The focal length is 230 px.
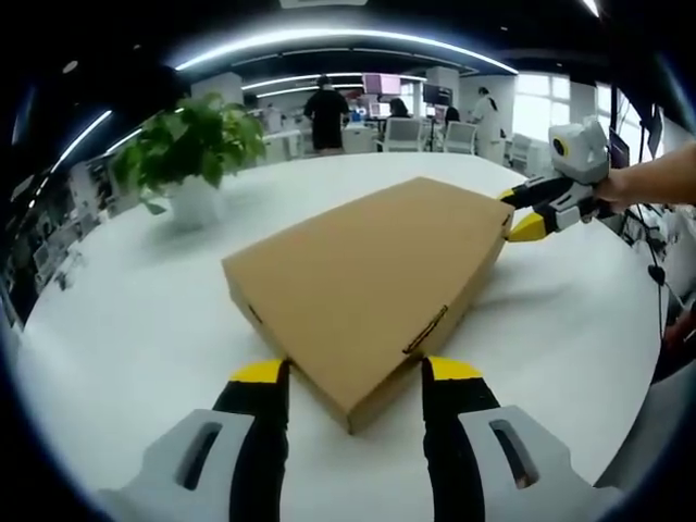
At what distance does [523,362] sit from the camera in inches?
6.51

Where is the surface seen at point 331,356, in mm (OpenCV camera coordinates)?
(-11, 43, 96)

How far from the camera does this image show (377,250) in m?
0.160

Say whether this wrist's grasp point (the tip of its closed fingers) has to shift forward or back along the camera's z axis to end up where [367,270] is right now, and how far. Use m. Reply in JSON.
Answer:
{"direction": "forward", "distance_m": 0.019}

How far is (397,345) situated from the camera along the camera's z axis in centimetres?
10.0

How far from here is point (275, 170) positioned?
80.3 cm

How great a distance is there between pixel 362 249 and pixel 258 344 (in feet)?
0.475

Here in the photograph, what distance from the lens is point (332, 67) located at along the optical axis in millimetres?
4245

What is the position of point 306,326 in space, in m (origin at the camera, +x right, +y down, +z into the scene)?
(-0.025, 0.034, 0.110)

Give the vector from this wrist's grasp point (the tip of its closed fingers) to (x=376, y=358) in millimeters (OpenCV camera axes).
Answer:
(12, -7, -29)

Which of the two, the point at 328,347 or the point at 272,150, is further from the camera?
the point at 272,150

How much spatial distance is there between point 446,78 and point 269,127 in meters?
4.816

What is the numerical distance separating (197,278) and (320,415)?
272mm

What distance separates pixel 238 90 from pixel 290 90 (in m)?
1.355

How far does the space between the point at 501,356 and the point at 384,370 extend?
16.3 centimetres

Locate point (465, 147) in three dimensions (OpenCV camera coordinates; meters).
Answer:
(1.577, -1.615, 2.759)

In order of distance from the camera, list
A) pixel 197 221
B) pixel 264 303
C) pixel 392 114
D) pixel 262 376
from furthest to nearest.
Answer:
pixel 392 114
pixel 197 221
pixel 264 303
pixel 262 376

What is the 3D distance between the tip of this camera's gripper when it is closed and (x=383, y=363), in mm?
35

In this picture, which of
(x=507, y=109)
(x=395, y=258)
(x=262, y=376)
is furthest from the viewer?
(x=507, y=109)

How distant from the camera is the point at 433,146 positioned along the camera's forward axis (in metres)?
3.166

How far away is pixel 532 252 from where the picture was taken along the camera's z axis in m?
0.310

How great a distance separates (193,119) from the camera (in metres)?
0.271

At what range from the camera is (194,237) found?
40.1 cm

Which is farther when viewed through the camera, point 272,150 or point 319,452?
point 272,150

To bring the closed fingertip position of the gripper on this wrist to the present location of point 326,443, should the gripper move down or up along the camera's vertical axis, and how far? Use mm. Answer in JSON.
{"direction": "down", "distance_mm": 86}

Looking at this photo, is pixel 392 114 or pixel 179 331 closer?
pixel 179 331

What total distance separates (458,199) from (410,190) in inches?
2.27
